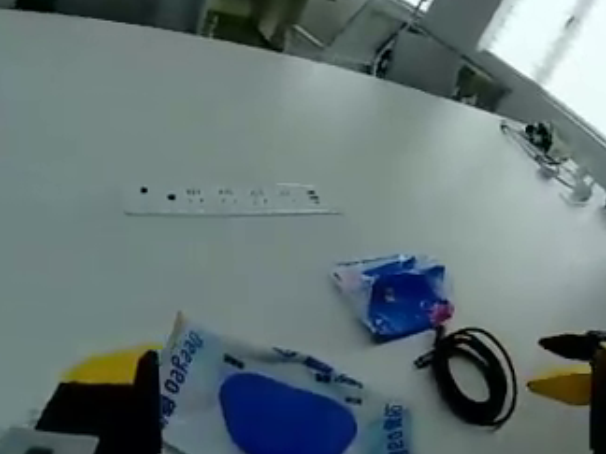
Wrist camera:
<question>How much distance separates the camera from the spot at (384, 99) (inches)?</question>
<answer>39.6 inches or so.</answer>
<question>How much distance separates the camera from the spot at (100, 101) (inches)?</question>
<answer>19.8 inches or so.</answer>
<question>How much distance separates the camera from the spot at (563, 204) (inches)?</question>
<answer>38.7 inches or so.</answer>
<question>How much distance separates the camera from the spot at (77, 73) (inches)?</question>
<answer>21.0 inches or so.</answer>
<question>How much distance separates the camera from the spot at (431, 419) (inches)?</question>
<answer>12.9 inches or so.</answer>
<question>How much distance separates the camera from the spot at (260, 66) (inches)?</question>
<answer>33.2 inches or so.</answer>
